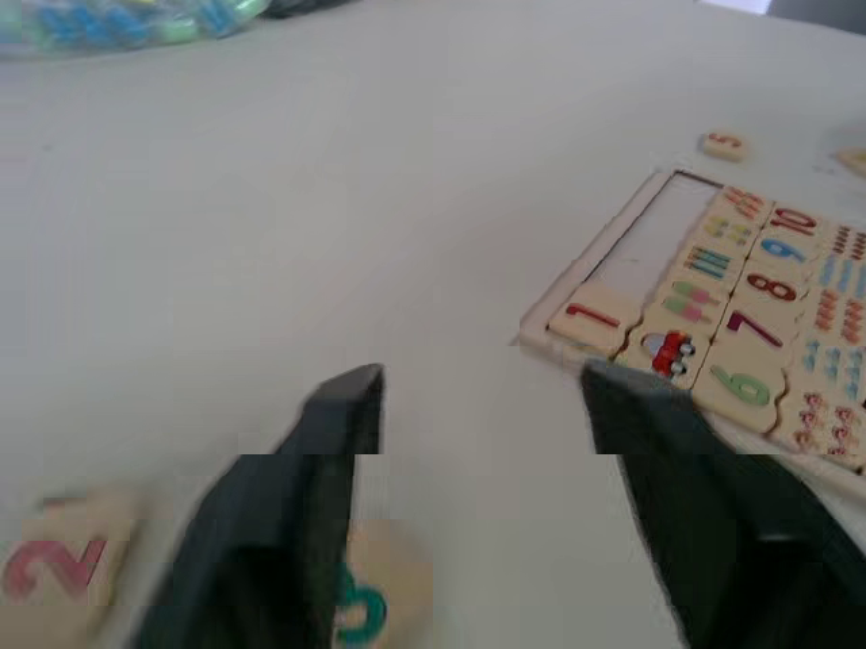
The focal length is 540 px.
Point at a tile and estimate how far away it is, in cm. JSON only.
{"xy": [597, 318], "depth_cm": 21.2}
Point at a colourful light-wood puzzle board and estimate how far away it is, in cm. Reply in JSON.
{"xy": [720, 290], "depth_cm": 23.0}
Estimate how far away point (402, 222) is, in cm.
25.9
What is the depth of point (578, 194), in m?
0.294
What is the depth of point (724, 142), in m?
0.359
